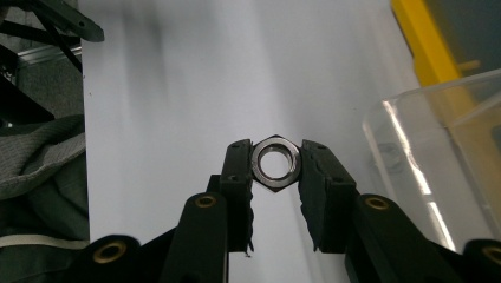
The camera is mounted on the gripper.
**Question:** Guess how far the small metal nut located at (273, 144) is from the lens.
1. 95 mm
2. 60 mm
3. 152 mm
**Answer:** 1.

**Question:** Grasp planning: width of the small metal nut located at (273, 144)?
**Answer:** 18 mm

